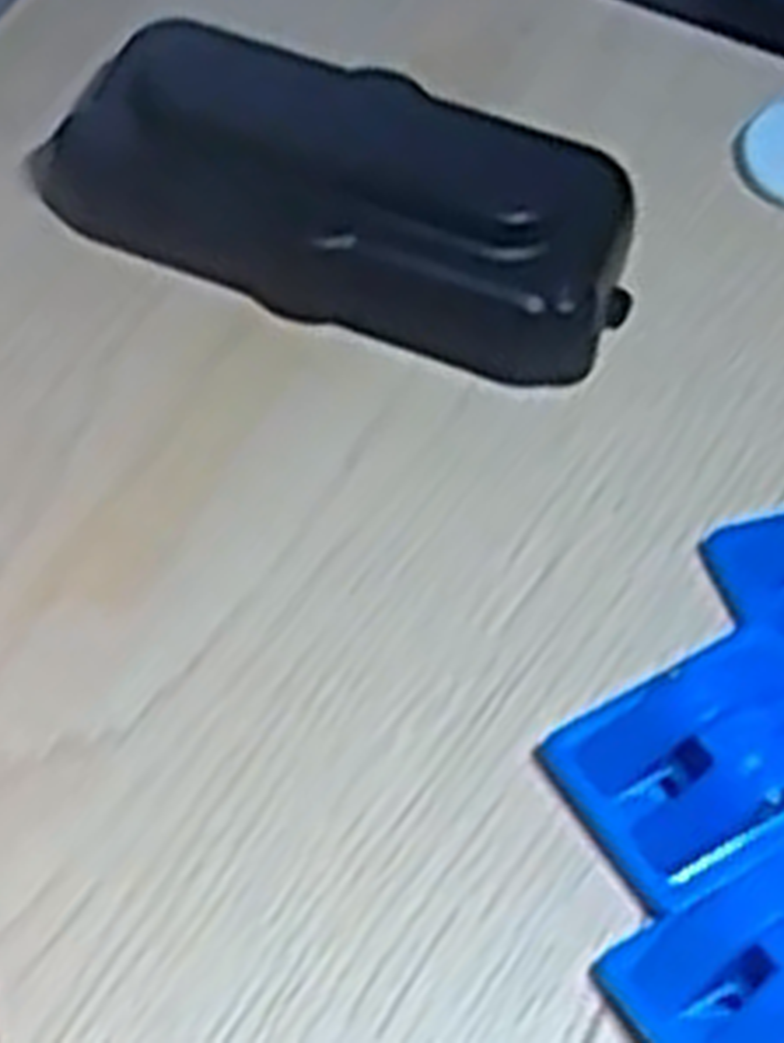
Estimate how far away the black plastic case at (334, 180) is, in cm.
39.4
